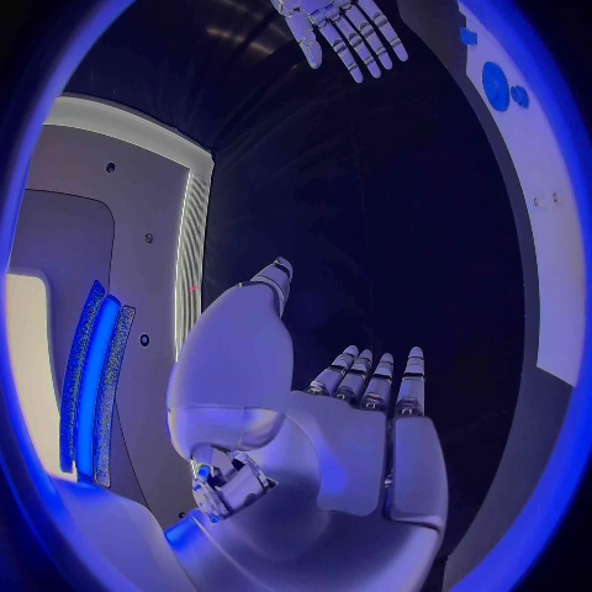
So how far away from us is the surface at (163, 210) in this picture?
121.9 cm.
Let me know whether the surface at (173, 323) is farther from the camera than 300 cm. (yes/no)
No.
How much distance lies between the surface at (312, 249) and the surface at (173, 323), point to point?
139.1 cm.
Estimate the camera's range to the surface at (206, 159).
140.3 cm.
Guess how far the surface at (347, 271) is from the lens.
58.0 cm.
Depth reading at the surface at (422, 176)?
41.4 cm.
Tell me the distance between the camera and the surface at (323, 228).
64.5 cm.
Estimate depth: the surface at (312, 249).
67.5 cm.
